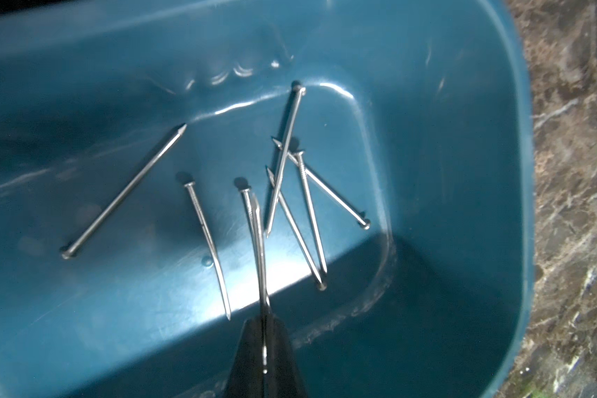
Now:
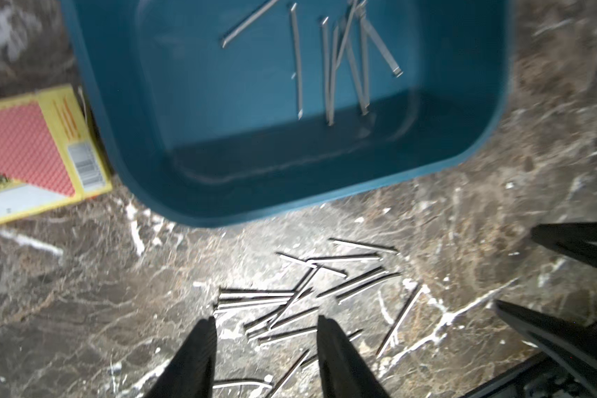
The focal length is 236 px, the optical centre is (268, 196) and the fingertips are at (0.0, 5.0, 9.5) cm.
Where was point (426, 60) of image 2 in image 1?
[396, 195]
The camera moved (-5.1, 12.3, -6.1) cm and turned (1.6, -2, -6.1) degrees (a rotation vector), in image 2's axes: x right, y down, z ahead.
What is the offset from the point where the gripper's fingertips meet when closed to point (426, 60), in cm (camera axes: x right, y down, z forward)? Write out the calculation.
Match in image 1: (396, 195)
Lens distortion: small
With the camera's turn undone = (396, 195) rotated by (-1.6, 2, 6.1) degrees = (406, 216)
Shift in y = 216 - 60 = 156 px
Pixels from centre = 216 - 196 = 20 px
Depth = (focal length * move down - pixels from centre * move ahead) / shift = (236 * 12.3 - 20 * (-6.1)) / 156 = (2902.8 - (-122)) / 156 = 3024.8 / 156 = 19.4 cm
Right of the camera ~ 13.1 cm
Down from the camera ~ -10.5 cm
Offset = (right, down, depth) - fingertips = (13.1, -10.5, 19.4) - (0.0, 5.0, 9.5) = (13.1, -15.5, 9.9) cm
Between the fingers? no
